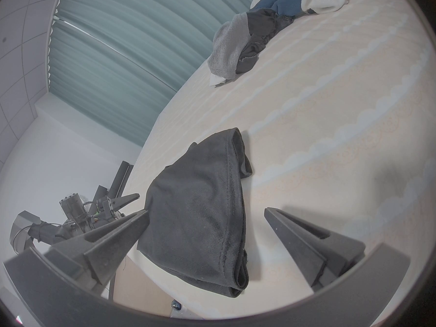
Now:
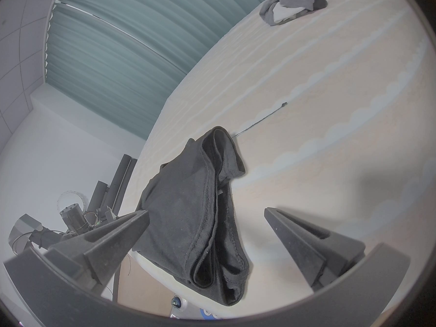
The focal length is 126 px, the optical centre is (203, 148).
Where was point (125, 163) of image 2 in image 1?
[123, 169]
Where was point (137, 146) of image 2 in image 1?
[135, 153]
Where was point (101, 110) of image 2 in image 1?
[101, 119]
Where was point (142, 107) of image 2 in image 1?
[138, 119]
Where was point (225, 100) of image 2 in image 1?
[166, 159]
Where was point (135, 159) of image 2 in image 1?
[132, 166]
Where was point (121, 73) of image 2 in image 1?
[118, 89]
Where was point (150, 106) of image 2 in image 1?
[145, 118]
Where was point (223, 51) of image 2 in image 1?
[190, 91]
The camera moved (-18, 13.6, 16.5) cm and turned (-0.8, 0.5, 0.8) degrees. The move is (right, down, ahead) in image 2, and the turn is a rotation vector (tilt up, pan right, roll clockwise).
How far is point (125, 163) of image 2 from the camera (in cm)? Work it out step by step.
Same point in image 1: (123, 169)
Lens distortion: too large to triangulate
Depth ≈ 207.8 cm
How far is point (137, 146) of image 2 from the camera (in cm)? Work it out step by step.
Same point in image 1: (135, 153)
Lens distortion: too large to triangulate
Depth ≈ 235.3 cm
